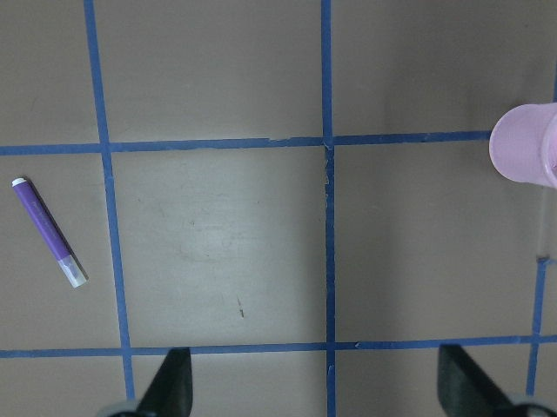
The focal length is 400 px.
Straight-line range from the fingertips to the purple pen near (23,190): 40 centimetres.
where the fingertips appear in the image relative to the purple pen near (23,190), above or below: Below.
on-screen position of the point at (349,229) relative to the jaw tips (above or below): Above.
